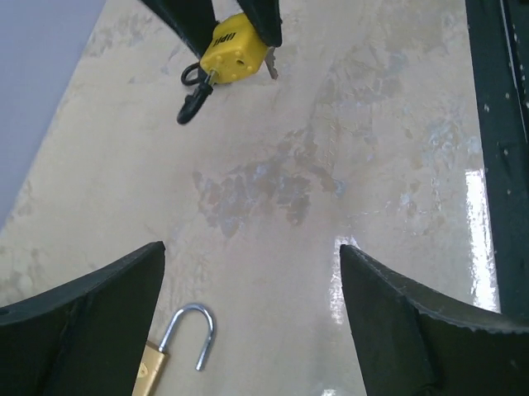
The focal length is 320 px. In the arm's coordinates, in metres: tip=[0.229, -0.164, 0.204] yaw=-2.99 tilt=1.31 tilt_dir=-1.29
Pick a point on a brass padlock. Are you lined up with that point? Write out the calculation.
Brass padlock: pixel (154, 355)
Spot straight below the gripper: (343, 303)
Offset right in the image ≈ -0.199 m
Offset up in the image ≈ -0.044 m
Image right, in the arm's axes = (cos(yaw), sin(yaw)) = (cos(-2.99), sin(-2.99)) = (-0.989, -0.151)
Image up, in the arm's axes = (-sin(yaw), cos(yaw)) = (0.151, -0.989)
Move = offset right × image right + offset up × image up = -0.199 × (-0.989, -0.151) + (-0.044) × (0.151, -0.989) = (0.190, 0.074) m
Target = tip + move = (0.229, -0.164) + (0.190, 0.074) = (0.419, -0.090) m
Length of the move = √(0.190² + 0.074²) = 0.204 m
Lined up (within 0.02 m)? 0.204 ≥ 0.02, so no
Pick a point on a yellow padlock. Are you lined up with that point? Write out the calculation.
Yellow padlock: pixel (234, 57)
Spot straight below the gripper: (343, 303)
Offset right in the image ≈ -0.015 m
Offset up in the image ≈ 0.132 m
Image right, in the arm's axes = (cos(yaw), sin(yaw)) = (cos(-2.99), sin(-2.99)) = (-0.989, -0.151)
Image up, in the arm's axes = (-sin(yaw), cos(yaw)) = (0.151, -0.989)
Move = offset right × image right + offset up × image up = -0.015 × (-0.989, -0.151) + 0.132 × (0.151, -0.989) = (0.035, -0.128) m
Target = tip + move = (0.229, -0.164) + (0.035, -0.128) = (0.264, -0.292) m
Length of the move = √(0.035² + (-0.128)²) = 0.133 m
Lined up (within 0.02 m)? 0.133 ≥ 0.02, so no
